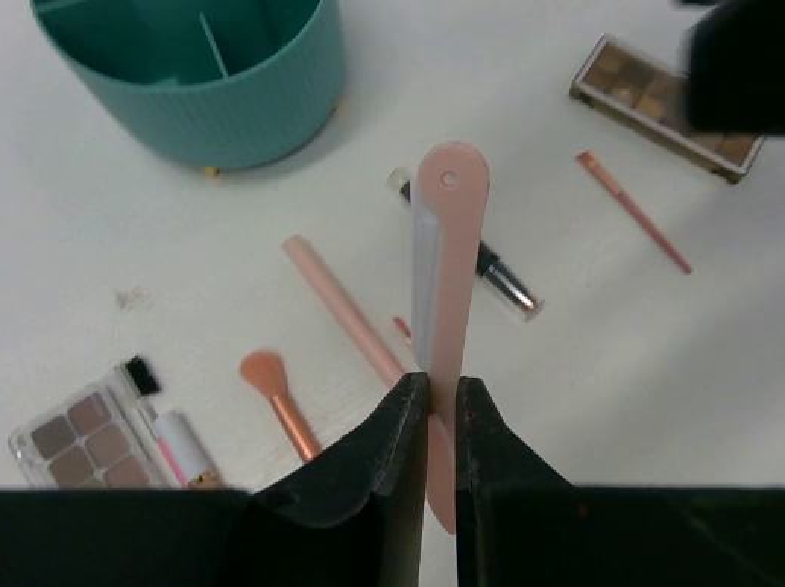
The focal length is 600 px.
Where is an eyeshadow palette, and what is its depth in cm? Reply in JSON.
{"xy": [621, 84], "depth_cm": 39.9}
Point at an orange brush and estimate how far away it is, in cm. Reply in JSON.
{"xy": [264, 372], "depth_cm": 33.0}
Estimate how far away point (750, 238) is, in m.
0.380
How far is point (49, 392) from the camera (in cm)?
32.5
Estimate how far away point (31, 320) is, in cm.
33.6
